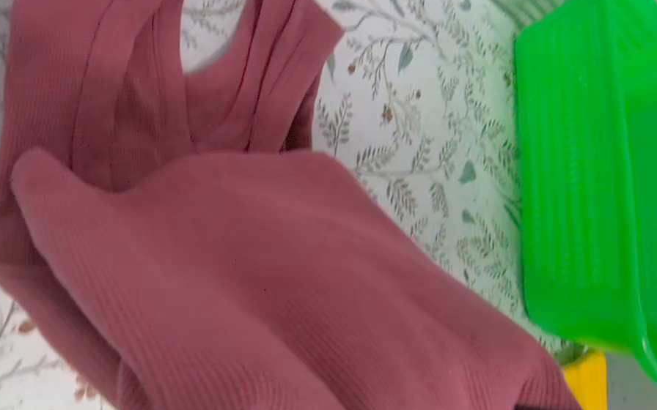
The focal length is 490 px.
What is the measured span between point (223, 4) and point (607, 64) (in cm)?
37.8

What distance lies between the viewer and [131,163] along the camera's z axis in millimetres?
230

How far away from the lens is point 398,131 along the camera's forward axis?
390mm

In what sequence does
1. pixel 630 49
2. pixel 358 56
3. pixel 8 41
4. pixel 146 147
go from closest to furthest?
pixel 8 41
pixel 146 147
pixel 358 56
pixel 630 49

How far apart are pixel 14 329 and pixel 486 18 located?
489 mm

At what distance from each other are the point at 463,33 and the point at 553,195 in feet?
0.536

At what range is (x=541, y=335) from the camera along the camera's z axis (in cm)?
50.3

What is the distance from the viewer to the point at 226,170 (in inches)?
8.99

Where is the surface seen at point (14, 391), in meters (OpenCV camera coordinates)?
(-0.129, 0.073, 0.184)

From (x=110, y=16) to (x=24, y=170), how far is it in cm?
9.4

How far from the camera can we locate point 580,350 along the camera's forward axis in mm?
558

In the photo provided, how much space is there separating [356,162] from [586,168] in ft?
0.817

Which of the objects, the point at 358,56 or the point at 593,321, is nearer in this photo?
the point at 358,56

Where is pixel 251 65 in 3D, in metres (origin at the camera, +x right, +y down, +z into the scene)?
(-0.049, -0.079, 0.292)

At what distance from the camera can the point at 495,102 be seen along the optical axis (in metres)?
0.507

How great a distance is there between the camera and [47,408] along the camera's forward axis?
192 mm

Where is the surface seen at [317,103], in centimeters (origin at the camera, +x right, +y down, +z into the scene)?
(-1.0, -6.4, 33.1)

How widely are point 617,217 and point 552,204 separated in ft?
0.170

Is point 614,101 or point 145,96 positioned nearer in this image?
point 145,96

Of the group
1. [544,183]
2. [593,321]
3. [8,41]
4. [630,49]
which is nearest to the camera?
[8,41]

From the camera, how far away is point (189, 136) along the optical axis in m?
0.256

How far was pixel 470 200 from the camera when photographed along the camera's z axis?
0.448 meters

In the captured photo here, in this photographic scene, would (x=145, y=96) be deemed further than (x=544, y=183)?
No
